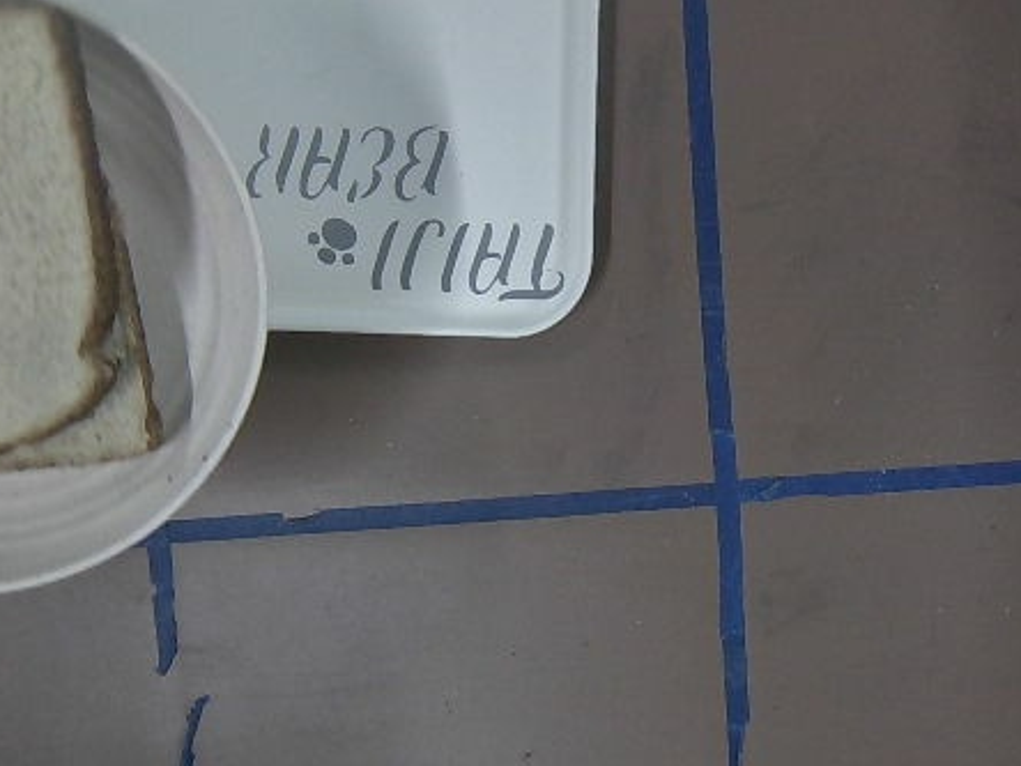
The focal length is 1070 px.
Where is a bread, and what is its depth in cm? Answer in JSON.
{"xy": [19, 369], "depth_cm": 32.4}
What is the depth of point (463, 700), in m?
0.465
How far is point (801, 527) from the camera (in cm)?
45.7
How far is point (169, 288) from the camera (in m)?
0.372
